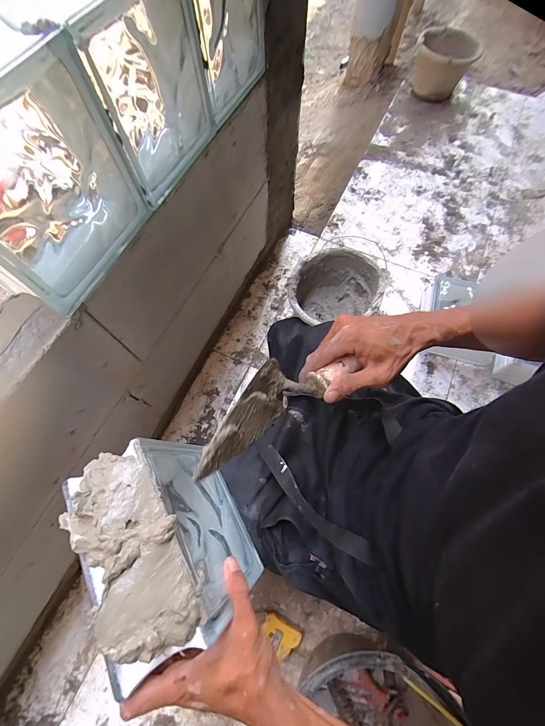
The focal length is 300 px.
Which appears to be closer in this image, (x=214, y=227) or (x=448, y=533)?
(x=448, y=533)

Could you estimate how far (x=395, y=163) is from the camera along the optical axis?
110.2 centimetres

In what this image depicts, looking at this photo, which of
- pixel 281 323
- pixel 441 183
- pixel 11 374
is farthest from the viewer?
pixel 441 183

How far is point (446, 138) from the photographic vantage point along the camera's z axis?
112.8cm

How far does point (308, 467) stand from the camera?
48.6 cm

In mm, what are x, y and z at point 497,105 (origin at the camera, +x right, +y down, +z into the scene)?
(866, -993, 1168)

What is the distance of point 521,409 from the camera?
9.41 inches

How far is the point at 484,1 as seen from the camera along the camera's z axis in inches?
53.66

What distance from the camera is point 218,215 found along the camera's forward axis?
59.1 centimetres

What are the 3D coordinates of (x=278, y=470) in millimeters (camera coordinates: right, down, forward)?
(9, 159, 448)

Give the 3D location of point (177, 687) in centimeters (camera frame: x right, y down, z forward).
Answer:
(-8.2, 27.9, 26.0)

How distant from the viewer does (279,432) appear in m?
0.50

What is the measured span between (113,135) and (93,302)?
19.0 cm

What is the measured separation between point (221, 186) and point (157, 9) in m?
0.22

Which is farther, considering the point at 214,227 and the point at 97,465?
the point at 214,227

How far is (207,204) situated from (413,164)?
0.94 meters

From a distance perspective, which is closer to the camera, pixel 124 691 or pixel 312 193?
pixel 124 691

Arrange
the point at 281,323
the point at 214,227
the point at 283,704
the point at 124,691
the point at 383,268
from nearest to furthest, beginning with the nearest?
the point at 124,691 < the point at 283,704 < the point at 214,227 < the point at 281,323 < the point at 383,268

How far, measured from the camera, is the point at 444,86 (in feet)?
3.57

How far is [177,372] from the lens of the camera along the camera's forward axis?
753 mm

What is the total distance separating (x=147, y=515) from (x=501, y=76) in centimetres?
202.9

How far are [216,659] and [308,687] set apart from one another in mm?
259

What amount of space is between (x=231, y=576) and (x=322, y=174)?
4.130 feet
